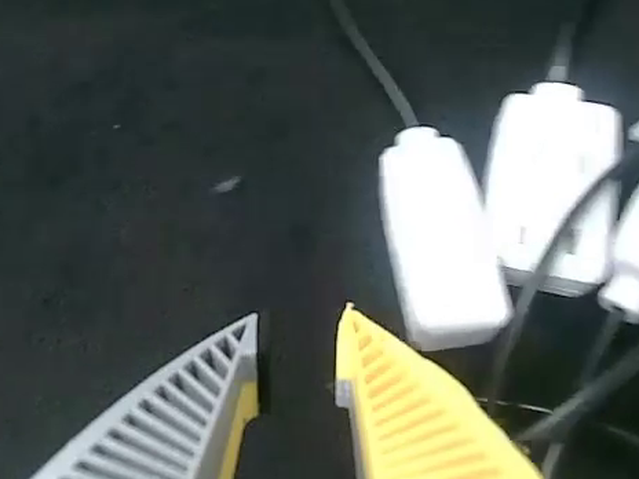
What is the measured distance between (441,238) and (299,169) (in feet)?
0.169

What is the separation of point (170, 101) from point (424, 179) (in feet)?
0.274

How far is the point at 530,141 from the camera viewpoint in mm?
156

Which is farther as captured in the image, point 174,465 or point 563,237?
point 563,237

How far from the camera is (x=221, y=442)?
99mm

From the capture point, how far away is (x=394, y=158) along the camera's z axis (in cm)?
15.0

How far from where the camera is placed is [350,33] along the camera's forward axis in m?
0.186

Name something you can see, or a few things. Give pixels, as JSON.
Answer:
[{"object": "thin black cord", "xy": [371, 57]}]

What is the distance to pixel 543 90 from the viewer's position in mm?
166

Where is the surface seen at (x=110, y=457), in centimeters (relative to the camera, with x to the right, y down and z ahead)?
(-2.9, 3.0, 8.6)

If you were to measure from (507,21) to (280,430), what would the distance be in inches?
5.20

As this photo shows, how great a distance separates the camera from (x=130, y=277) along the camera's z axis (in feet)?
0.559

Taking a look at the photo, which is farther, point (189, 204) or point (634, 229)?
point (189, 204)

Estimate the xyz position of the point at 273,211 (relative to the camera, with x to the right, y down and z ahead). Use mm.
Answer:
(-13, -8, 173)

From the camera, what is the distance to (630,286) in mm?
142

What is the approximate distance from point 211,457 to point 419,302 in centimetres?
6.2

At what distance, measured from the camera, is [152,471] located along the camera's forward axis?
8.4cm

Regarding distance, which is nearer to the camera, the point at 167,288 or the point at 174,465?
the point at 174,465
